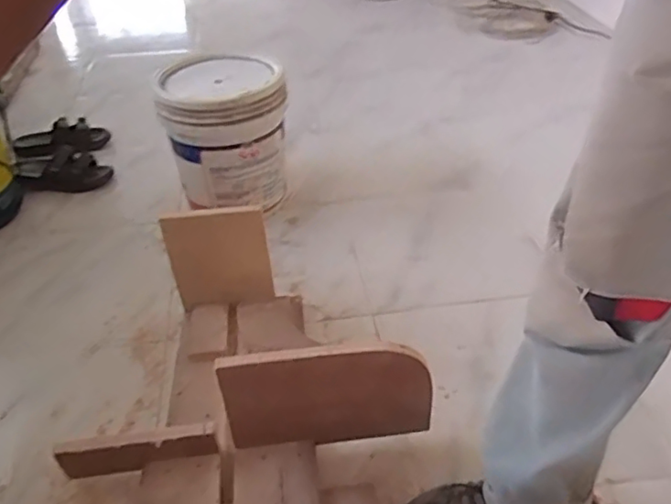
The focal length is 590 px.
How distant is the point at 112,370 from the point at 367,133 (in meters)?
1.089

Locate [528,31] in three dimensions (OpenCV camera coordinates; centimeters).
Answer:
(76.1, -86.9, 233.1)

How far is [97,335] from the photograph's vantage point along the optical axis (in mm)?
1140

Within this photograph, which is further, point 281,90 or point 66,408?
point 281,90

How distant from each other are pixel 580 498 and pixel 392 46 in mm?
2057

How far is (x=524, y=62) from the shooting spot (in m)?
2.141

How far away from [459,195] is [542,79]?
0.860m

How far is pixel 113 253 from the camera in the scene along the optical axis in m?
1.353

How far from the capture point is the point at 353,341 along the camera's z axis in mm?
1125

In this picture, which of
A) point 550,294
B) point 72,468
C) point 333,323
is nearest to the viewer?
point 550,294

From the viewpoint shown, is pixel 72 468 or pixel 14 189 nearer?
pixel 72 468

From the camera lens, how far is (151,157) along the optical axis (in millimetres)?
1653

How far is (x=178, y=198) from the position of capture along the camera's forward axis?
4.979 feet

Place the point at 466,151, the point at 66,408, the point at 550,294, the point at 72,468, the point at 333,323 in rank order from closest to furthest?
the point at 550,294
the point at 72,468
the point at 66,408
the point at 333,323
the point at 466,151

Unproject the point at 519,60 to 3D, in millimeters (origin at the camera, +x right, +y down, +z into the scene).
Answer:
(671, -697, 2156)

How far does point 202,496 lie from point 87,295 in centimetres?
57.4

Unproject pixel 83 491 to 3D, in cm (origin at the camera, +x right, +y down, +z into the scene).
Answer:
(-39.0, 37.1, 90.4)

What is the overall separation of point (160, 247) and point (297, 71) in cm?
109.6

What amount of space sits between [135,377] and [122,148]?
0.851 m

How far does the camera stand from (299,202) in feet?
4.865

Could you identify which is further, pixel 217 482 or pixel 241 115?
pixel 241 115

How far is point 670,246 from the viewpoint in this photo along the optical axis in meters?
0.583

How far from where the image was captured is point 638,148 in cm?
52.9
